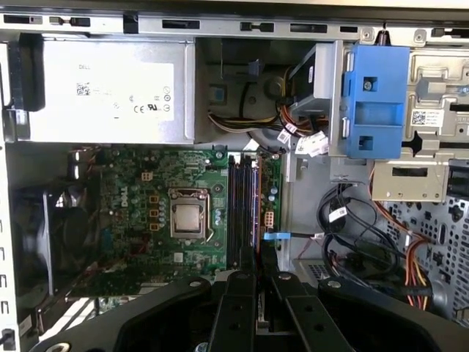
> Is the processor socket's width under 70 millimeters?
yes
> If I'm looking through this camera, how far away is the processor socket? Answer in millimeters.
The z-distance from the camera to the processor socket is 375 millimeters.
